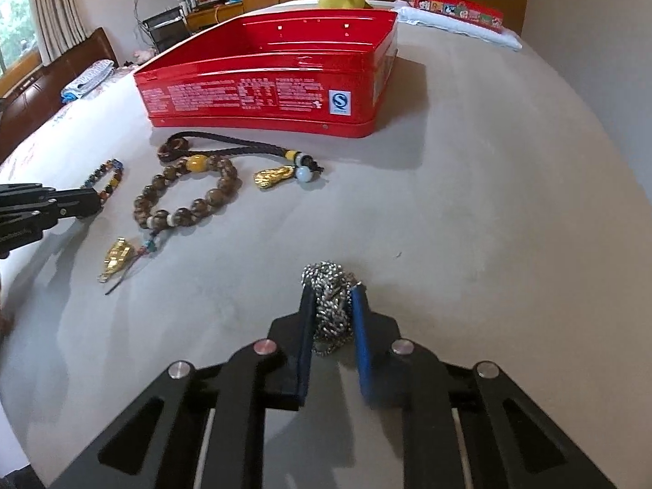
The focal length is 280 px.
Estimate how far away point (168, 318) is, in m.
0.119
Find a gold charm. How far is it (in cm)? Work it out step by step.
Pixel: (267, 178)
Edge pixels: (254, 182), (294, 172)
Size in the image = sqrt((294 - 254)^2 + (182 - 172)^2) = 41 px
Real size: about 2.7 cm
Distance = focal length * real size / size in the image = 280 * 2.7 / 41 = 18.4 cm
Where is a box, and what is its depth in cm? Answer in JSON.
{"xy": [313, 71], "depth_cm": 16.9}
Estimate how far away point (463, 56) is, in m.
0.356
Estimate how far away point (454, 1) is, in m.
0.475
